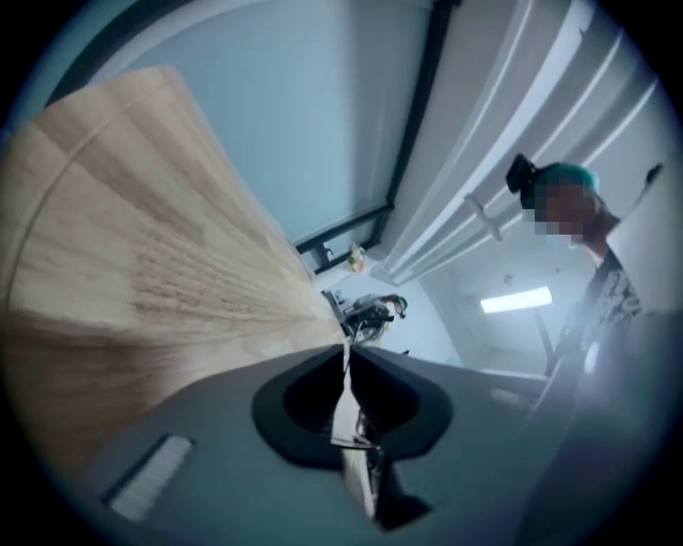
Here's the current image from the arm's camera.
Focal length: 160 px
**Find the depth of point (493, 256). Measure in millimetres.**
Roughly 2258 millimetres.

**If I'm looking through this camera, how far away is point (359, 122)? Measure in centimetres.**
Roughly 73.9 centimetres.

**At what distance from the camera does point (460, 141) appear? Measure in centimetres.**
Roughly 69.3 centimetres.

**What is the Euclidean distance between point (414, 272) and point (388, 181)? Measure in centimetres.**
Roughly 165.7 centimetres.

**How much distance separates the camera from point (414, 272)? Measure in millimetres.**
Roughly 2589 millimetres.

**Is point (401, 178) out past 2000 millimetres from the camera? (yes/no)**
No.

